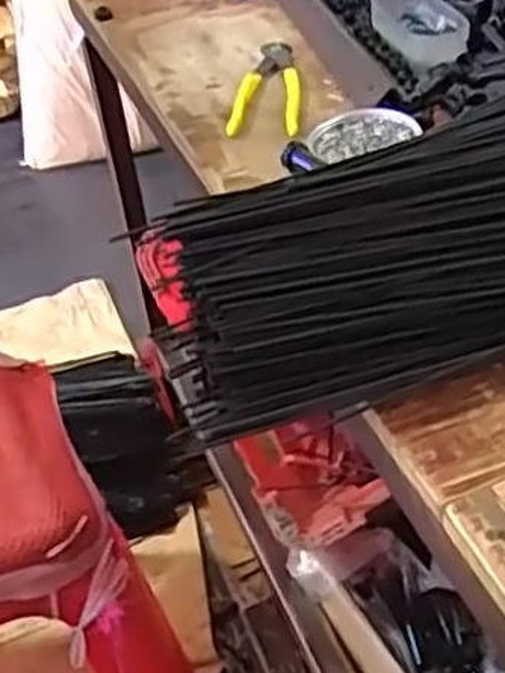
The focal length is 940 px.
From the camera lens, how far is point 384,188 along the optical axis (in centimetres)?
53.5

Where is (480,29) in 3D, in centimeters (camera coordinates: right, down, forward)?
(20.8, -28.1, 82.7)

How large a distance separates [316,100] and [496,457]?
42.9 centimetres

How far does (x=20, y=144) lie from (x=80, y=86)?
1.126 ft

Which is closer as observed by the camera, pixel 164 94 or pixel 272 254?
pixel 272 254

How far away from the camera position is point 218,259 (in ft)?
1.740

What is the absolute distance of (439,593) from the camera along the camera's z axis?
104.0 cm

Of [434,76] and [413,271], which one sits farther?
[434,76]

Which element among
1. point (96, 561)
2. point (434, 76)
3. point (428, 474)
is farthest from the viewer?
point (96, 561)

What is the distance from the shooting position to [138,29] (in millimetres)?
981

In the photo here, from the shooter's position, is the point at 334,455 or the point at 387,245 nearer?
the point at 387,245

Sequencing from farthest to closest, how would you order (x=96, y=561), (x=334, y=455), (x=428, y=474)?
(x=334, y=455) → (x=96, y=561) → (x=428, y=474)

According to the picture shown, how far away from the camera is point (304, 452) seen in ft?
4.388

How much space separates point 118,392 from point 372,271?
0.982 metres

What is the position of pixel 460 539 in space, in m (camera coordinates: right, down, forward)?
(0.105, 0.101, 0.471)

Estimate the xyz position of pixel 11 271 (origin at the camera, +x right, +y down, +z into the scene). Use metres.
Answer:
(-0.449, -0.124, 1.805)

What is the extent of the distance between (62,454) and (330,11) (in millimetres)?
519

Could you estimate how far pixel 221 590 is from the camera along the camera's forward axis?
131.5 centimetres

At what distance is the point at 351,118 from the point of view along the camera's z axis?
762mm

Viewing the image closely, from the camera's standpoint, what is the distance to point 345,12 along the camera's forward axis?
940 millimetres

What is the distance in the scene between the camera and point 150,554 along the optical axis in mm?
1356

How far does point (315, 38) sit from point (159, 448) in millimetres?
701

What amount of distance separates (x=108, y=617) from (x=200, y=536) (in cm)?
45.5
